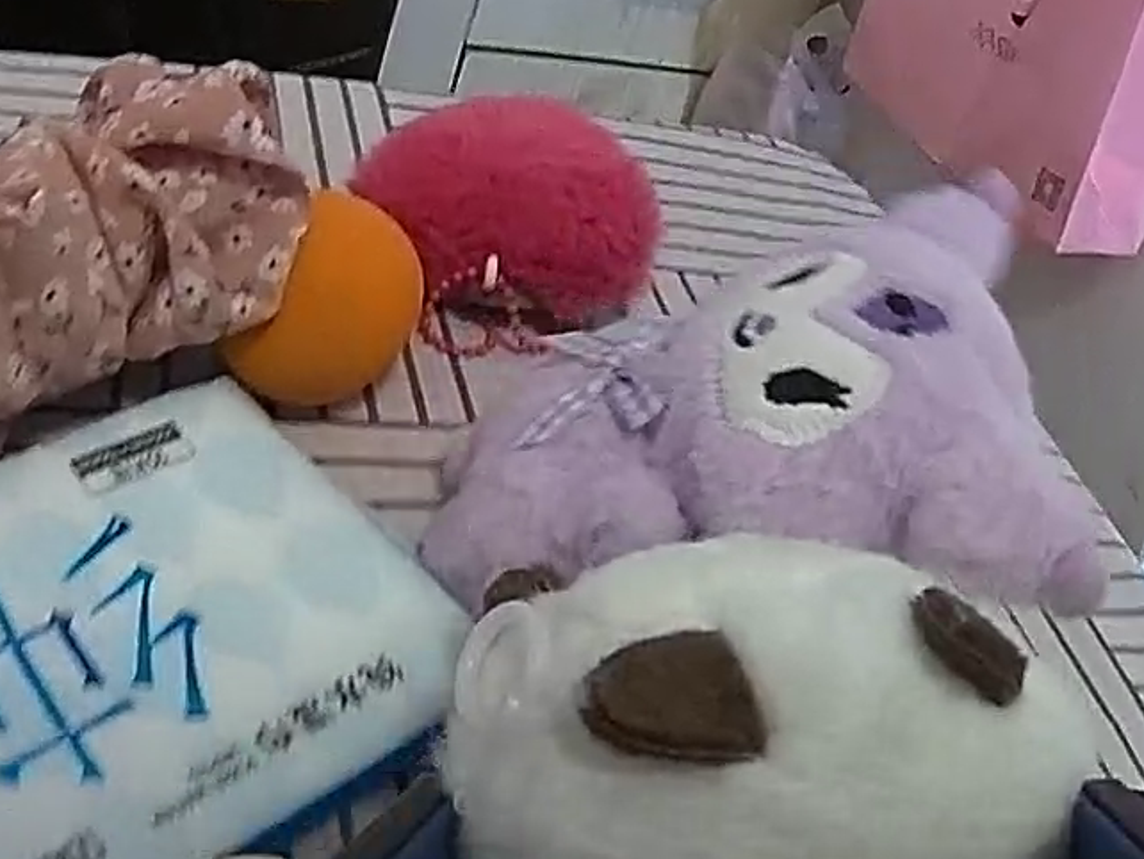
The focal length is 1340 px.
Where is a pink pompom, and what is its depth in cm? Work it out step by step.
Pixel: (521, 204)
Endpoints: (446, 108), (599, 316)
Size in pixels = sqrt((599 - 446)**2 + (316 - 108)**2) = 258 px
True size ~ 5.6 cm
Depth = focal length * true size / size in pixels = 1340 * 5.6 / 258 = 29.1 cm
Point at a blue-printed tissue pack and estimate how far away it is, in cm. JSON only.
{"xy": [106, 662], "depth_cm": 17.1}
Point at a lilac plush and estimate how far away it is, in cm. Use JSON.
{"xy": [847, 396], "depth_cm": 19.3}
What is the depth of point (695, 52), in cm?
123.7
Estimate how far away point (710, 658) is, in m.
0.14
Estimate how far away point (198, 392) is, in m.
0.22
